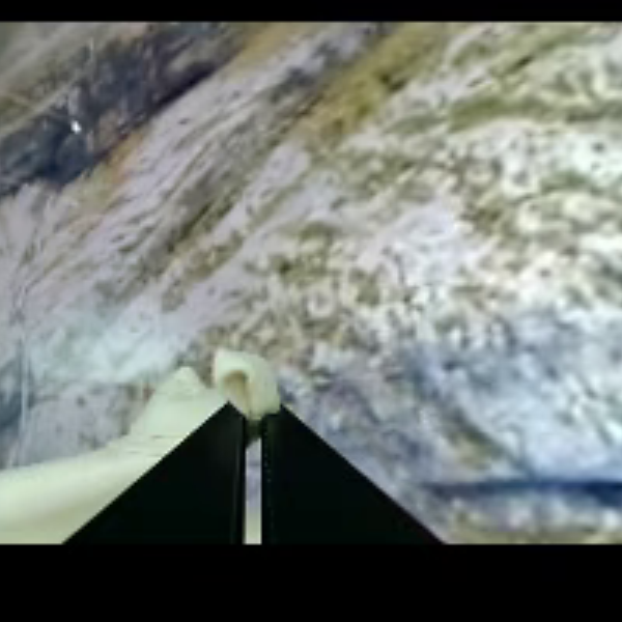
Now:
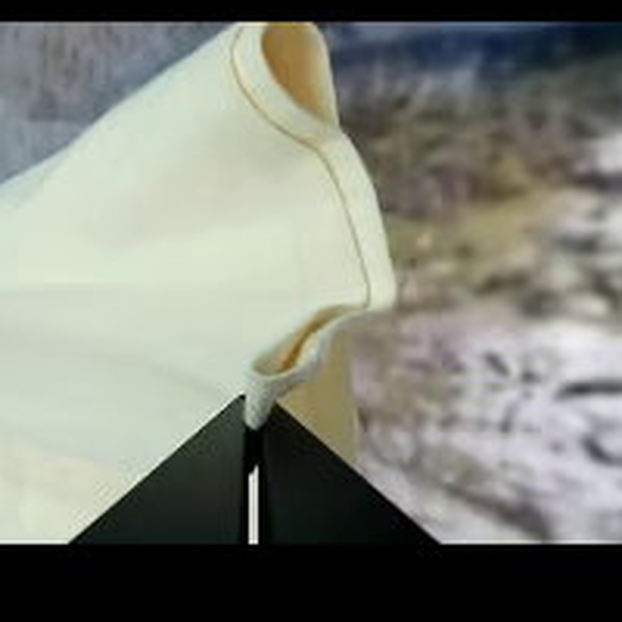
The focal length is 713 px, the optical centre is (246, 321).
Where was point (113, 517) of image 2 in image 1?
on the gripper
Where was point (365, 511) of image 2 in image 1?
on the gripper
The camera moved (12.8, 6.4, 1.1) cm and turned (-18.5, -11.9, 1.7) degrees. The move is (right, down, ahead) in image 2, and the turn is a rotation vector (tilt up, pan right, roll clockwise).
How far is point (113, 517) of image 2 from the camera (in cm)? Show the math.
Same point in image 1: it moves with the camera, so can't triangulate
Depth by eye: about 12.8 cm
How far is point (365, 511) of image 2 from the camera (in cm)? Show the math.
Same point in image 1: it moves with the camera, so can't triangulate
Depth by eye: about 13.2 cm
